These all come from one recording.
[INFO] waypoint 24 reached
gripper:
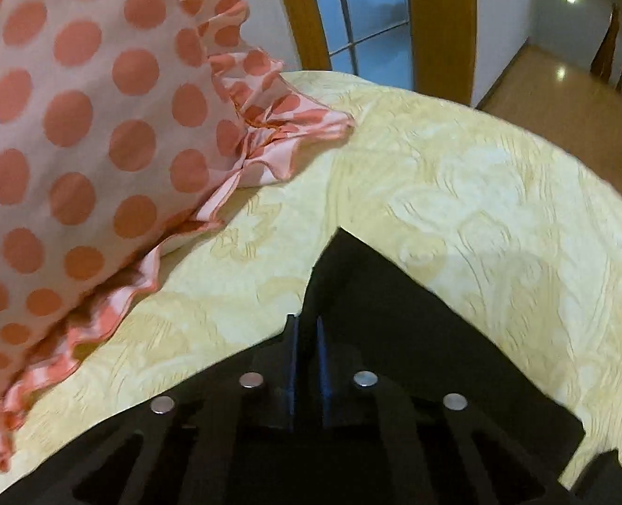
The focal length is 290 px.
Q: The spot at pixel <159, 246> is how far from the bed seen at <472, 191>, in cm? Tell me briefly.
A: It's about 19.5 centimeters.
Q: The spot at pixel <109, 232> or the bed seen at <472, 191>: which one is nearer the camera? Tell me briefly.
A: the spot at pixel <109, 232>
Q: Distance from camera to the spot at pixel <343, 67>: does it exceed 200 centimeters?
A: Nope.
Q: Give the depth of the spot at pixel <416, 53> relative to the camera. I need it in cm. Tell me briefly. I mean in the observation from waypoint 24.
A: Close to 103.9 centimeters.
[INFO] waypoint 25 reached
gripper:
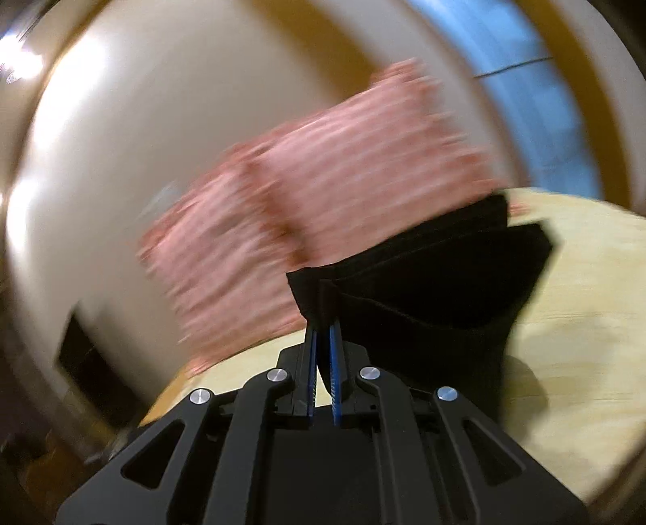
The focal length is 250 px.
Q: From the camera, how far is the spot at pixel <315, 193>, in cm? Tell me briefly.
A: 46.2 centimeters from the camera.
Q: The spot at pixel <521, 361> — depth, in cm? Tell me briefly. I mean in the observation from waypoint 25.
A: 16.1 centimeters from the camera.
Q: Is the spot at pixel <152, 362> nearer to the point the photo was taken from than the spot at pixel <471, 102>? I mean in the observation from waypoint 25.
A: Nope.
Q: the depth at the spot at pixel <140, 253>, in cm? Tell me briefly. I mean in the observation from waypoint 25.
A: Maybe 70.7 centimeters.
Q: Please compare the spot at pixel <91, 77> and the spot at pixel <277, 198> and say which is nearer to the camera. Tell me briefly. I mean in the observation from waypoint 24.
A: That's the spot at pixel <91, 77>.
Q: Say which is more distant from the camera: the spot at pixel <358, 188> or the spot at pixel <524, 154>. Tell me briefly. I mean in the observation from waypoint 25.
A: The farther one is the spot at pixel <524, 154>.
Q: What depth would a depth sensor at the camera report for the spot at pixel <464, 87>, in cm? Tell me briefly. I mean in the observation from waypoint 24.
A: It's roughly 103.9 centimeters from the lens.
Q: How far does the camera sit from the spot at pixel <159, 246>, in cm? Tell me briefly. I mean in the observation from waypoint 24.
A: Maybe 16.0 centimeters.
